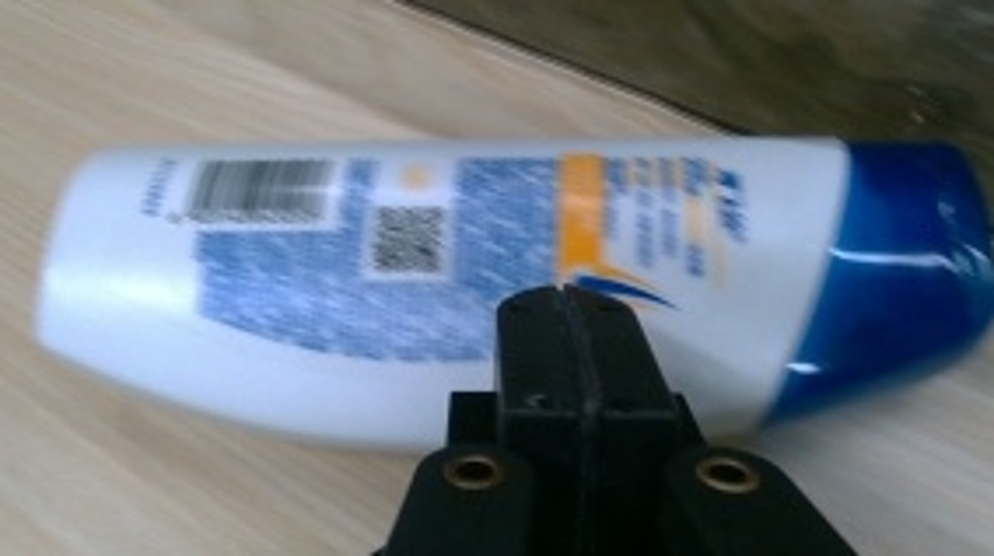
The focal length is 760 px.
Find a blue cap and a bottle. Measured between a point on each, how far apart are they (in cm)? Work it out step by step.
Blue cap: at (908, 302), depth ≈ 12.3 cm
Bottle: at (278, 278), depth ≈ 13.4 cm
Gap across the image ≈ 10.5 cm
Depth gap = 13.4 − 12.3 = 1.1 cm
Total distance = √(gap across the image² + depth gap²) = √(10.5² + 1.1²) = 10.6 cm
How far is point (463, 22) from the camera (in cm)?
19.9
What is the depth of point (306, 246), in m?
0.135
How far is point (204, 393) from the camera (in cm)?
13.7
